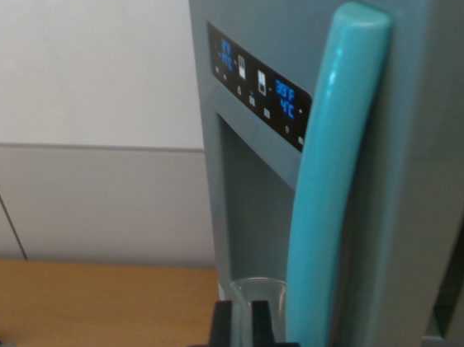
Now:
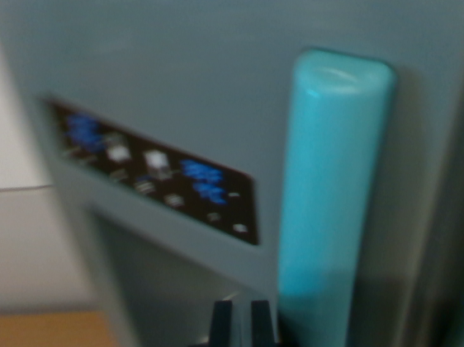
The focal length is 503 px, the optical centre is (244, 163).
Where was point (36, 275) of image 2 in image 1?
[102, 244]
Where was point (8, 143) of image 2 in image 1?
[101, 120]
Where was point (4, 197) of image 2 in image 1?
[88, 168]
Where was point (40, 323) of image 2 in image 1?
[103, 285]
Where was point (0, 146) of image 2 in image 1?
[93, 121]
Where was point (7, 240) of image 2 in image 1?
[82, 208]
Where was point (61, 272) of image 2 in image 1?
[124, 242]
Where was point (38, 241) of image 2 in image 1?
[109, 211]
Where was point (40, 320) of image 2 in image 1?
[102, 282]
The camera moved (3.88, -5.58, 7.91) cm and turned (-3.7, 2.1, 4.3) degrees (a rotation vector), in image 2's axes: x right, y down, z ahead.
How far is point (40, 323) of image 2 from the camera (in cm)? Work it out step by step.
Same point in image 1: (103, 285)
Lens distortion: small
Corrected for the turn = (103, 285) rotated by (3.7, -2.1, -4.3) degrees = (93, 263)
Shift in y = 263 - 323 = -60 px
Pixels from centre = 263 - 163 = 100 px
Depth = (focal length * move down - pixels from centre * move ahead) / shift = (503 * (-5.58) - 100 * 7.91) / (-60) = (-2806.74 - 791) / (-60) = -3597.74 / (-60) = 60.0 cm
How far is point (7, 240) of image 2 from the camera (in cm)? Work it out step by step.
Same point in image 1: (82, 208)
Lens distortion: small
Corrected for the turn = (82, 208) rotated by (3.7, -2.1, -4.3) degrees = (65, 189)
Shift in x = 65 - 7 = 58 px
Pixels from centre = 65 - 244 = -179 px
Depth = (focal length * move right - pixels from centre * move ahead) / shift = (503 * 3.88 - (-179) * 7.91) / 58 = (1951.64 - (-1415.89)) / 58 = 3367.53 / 58 = 58.1 cm
